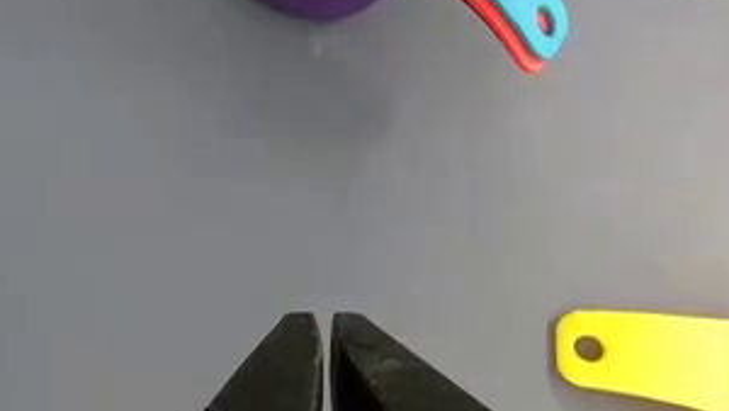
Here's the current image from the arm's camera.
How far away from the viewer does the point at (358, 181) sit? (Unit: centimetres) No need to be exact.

It's roughly 30cm from the lens.

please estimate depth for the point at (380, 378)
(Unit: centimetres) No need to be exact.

Depth: 9cm.

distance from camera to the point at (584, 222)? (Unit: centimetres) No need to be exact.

I'd estimate 33cm.

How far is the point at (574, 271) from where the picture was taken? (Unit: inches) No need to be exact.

I'd say 13in.

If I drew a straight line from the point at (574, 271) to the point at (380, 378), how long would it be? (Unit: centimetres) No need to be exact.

Best guess: 25cm.

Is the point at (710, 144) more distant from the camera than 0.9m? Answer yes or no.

no

